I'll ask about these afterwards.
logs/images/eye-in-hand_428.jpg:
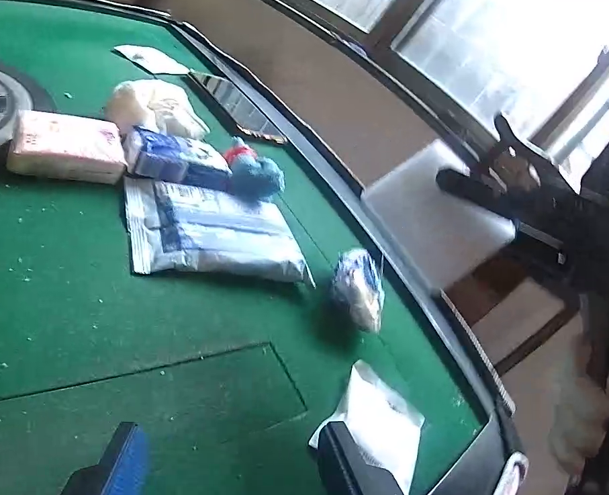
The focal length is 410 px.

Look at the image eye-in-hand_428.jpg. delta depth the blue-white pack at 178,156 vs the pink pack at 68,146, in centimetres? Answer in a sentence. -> The distance from the camera to the blue-white pack at 178,156 exceeds that to the pink pack at 68,146 by 4.8 centimeters.
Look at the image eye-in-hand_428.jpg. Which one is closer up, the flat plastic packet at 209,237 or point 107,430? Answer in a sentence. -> Of the flat plastic packet at 209,237 and point 107,430, the one in front from the camera's view is point 107,430.
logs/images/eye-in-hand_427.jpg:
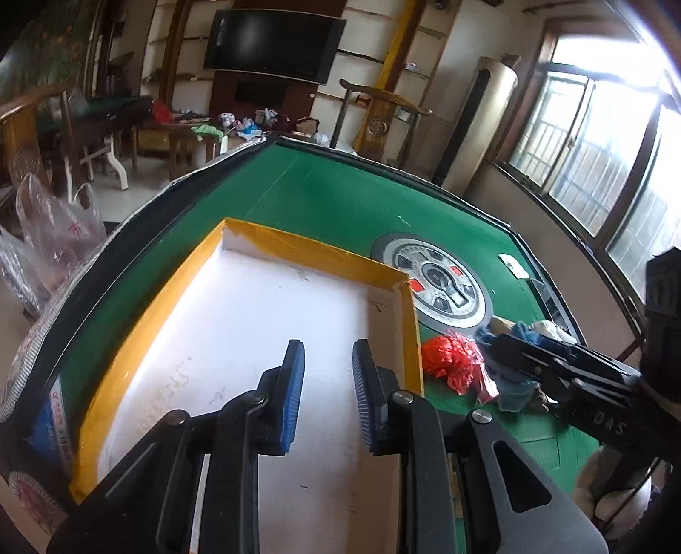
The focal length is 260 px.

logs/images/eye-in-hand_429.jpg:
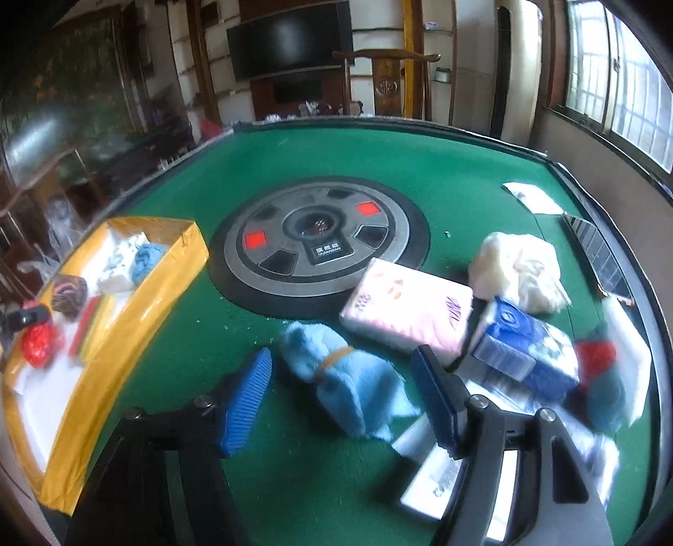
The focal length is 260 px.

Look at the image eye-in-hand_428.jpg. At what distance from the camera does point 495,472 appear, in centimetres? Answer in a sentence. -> In camera coordinates, point 495,472 has a depth of 27.4 centimeters.
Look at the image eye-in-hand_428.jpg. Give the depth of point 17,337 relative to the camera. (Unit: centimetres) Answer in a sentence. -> The depth of point 17,337 is 14.8 centimeters.
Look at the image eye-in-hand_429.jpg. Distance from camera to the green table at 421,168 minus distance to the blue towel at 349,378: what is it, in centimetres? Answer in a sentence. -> Relative to the camera, the green table at 421,168 is deeper than the blue towel at 349,378 by 23.0 centimeters.
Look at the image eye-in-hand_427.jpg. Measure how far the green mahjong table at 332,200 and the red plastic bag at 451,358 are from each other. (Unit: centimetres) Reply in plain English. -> Straight-line distance, the green mahjong table at 332,200 to the red plastic bag at 451,358: 34.5 centimeters.
